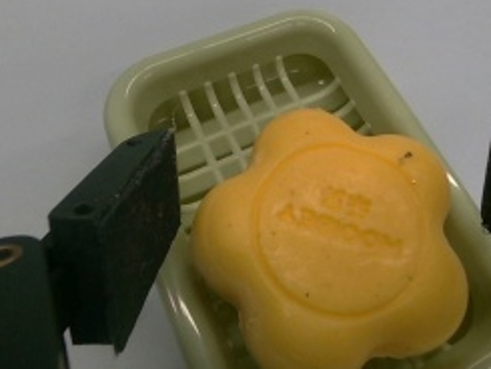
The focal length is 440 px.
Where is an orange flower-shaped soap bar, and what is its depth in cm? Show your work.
Position in the image: (323, 253)
Edge pixels: (195, 264), (443, 217)
Size in pixels = sqrt((443 - 195)**2 + (264 - 217)**2) = 252 px
Physical size ~ 5.7 cm
Depth = focal length * physical size / size in pixels = 440 * 5.7 / 252 = 10.0 cm
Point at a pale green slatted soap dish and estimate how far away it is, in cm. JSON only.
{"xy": [291, 63], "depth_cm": 15.3}
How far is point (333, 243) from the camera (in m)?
0.092
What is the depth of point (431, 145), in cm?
12.7
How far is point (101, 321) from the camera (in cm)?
6.5
